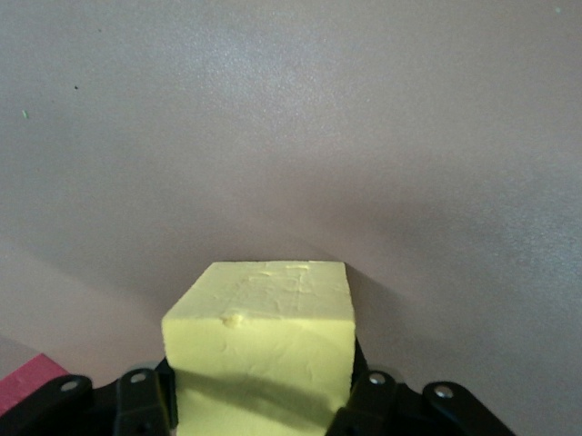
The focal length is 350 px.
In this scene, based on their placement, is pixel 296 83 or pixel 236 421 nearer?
pixel 236 421

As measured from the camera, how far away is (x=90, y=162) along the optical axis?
178 mm

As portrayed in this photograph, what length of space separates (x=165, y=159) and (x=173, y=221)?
0.03 meters

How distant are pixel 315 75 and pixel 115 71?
0.10 metres

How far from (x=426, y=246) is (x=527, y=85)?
0.246ft

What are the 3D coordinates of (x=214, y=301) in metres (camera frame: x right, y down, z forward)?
(-0.029, 0.029, 0.129)

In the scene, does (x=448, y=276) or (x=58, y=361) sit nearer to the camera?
(x=448, y=276)

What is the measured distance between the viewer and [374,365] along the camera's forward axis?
17.3cm

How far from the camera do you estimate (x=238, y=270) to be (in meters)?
0.16

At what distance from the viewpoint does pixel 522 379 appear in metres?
0.16

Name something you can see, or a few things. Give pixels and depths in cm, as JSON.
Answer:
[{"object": "yellow block", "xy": [263, 350], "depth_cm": 11.7}]

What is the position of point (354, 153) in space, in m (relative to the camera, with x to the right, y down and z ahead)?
(0.026, -0.030, 0.154)

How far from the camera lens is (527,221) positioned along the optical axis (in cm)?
14.7

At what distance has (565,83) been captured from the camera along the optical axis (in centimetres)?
13.5

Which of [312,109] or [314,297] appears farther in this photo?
[312,109]

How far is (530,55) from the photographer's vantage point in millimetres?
135

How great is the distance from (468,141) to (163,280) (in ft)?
0.52

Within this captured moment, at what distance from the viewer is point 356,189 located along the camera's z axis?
0.516 ft
